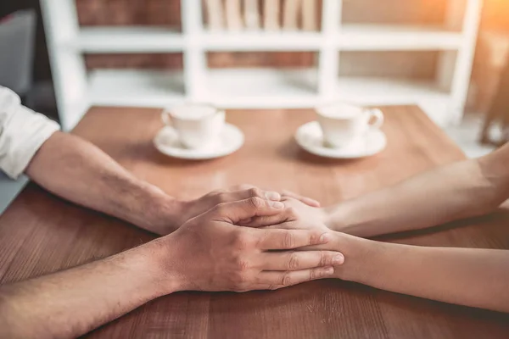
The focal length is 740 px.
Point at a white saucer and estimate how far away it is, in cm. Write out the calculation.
Position in the image: (347, 152)
Edge pixels: (295, 139), (384, 147)
Size in the image = √((384 - 295)² + (147 - 139)²) = 89 px
Real size ≈ 14.7 cm
Distance = focal length × real size / size in the image = 740 × 14.7 / 89 = 122.2 cm
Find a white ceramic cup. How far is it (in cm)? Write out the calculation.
Position in the image: (346, 123)
Edge pixels: (320, 126), (383, 119)
Size in the image = √((383 - 320)² + (126 - 119)²) = 63 px
Real size ≈ 10.2 cm
Distance = focal length × real size / size in the image = 740 × 10.2 / 63 = 119.8 cm
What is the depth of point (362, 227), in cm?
100.2
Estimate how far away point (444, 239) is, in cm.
97.4
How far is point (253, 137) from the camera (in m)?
1.273
